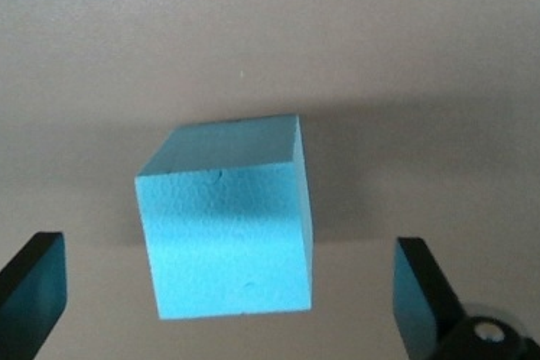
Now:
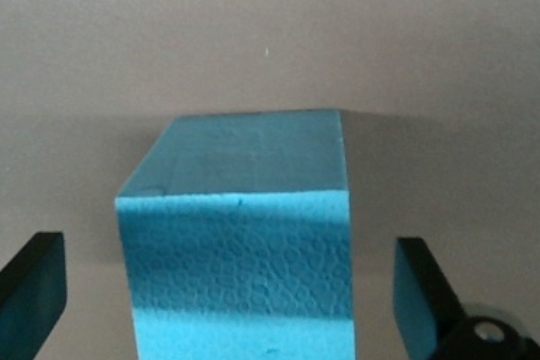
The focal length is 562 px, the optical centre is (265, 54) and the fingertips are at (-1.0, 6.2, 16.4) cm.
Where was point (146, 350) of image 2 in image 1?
[161, 289]
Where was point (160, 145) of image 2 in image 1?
[165, 145]
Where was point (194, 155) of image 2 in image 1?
[190, 149]
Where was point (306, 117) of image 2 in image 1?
[273, 120]
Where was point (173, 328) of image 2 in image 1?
[179, 271]
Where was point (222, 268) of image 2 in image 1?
[211, 223]
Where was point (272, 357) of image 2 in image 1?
[249, 288]
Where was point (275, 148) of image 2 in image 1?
[248, 141]
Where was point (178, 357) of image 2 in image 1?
[183, 293]
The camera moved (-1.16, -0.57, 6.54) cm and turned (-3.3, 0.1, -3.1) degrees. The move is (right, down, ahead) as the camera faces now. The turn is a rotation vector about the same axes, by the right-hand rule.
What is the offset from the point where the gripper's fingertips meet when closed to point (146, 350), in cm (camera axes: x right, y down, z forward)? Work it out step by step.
In image 1: (161, 289)
Lens distortion: small
Corrected for the turn = (161, 289) rotated by (3.3, -0.1, 3.1) degrees = (151, 246)
Parallax in y = 246 - 350 = -104 px
Pixels from centre = 246 - 54 = 192 px
Depth = (focal length · move down - pixels from centre · move ahead) / parallax = (562 · (-0.57) - 192 · 6.54) / (-104) = (-320.34 - 1255.68) / (-104) = -1576.02 / (-104) = 15.2 cm
Right of the camera = (x - centre x) · depth / focal length = (146 - 265) · 15.2 / 562 = -3.2 cm
Down from the camera = (y - centre y) · depth / focal length = (350 - 54) · 15.2 / 562 = 8.0 cm
Offset = (right, down, depth) - fingertips = (-3.2, 8.0, 15.2) - (-1.0, 6.2, 16.4) = (-2.2, 1.8, -1.2) cm
Would the fingertips close on that exact spot? maybe
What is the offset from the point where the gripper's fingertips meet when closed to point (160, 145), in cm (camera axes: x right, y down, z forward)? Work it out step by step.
In image 1: (165, 145)
Lens distortion: small
Corrected for the turn = (165, 145) rotated by (3.3, -0.1, 3.1) degrees = (161, 107)
Parallax in y = 107 - 145 = -38 px
Pixels from centre = 107 - 54 = 53 px
Depth = (focal length · move down - pixels from centre · move ahead) / parallax = (562 · (-0.57) - 53 · 6.54) / (-38) = (-320.34 - 346.62) / (-38) = -666.96 / (-38) = 17.6 cm
Right of the camera = (x - centre x) · depth / focal length = (160 - 265) · 17.6 / 562 = -3.3 cm
Down from the camera = (y - centre y) · depth / focal length = (145 - 54) · 17.6 / 562 = 2.8 cm
Offset = (right, down, depth) - fingertips = (-3.3, 2.8, 17.6) - (-1.0, 6.2, 16.4) = (-2.3, -3.4, 1.2) cm
Would the fingertips close on that exact spot? no
